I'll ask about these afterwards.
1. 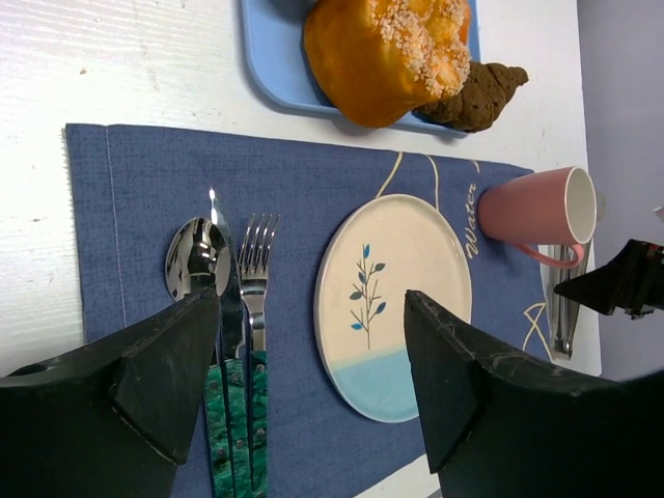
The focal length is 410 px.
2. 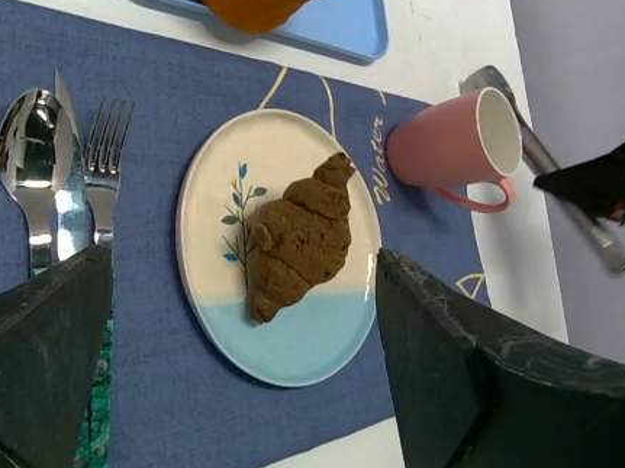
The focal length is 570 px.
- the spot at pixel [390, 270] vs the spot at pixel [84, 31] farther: The spot at pixel [84, 31]
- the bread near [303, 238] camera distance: 14.9 inches
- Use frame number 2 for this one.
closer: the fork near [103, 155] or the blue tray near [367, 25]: The fork
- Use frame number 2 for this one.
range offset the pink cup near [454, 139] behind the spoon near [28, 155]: 8.4 inches
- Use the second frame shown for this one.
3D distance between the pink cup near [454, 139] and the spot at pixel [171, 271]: 10.8 inches
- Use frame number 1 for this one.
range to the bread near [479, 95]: 15.6 inches
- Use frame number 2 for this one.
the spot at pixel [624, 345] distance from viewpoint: 32.2 inches
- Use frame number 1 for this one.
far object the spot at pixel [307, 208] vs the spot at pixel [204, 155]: The spot at pixel [307, 208]
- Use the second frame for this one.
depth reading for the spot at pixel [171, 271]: 14.3 inches
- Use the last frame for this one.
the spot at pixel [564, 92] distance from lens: 33.7 inches
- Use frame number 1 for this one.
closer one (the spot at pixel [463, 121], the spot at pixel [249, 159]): The spot at pixel [249, 159]
